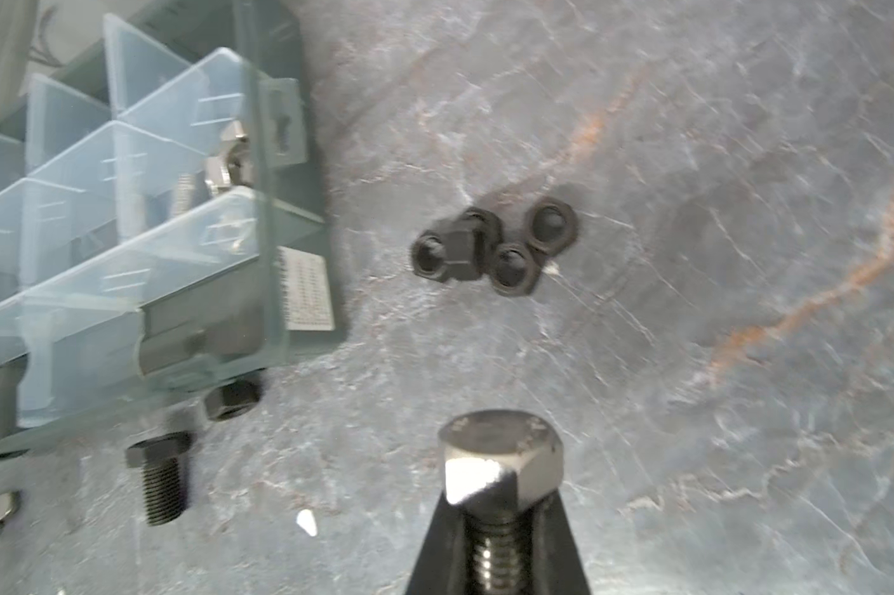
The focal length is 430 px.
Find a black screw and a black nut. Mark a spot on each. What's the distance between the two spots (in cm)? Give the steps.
Black screw: at (154, 456), depth ≈ 22.0 cm
Black nut: at (552, 223), depth ≈ 18.4 cm
Gap across the image ≈ 22.7 cm
Depth gap = 22.0 - 18.4 = 3.6 cm
Total distance = √(gap across the image² + depth gap²) = √(22.7² + 3.6²) = 23.0 cm
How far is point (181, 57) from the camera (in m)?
0.26
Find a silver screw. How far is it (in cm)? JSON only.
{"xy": [501, 448], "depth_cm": 7.7}
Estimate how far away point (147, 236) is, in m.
0.19
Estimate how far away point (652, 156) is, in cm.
17.8
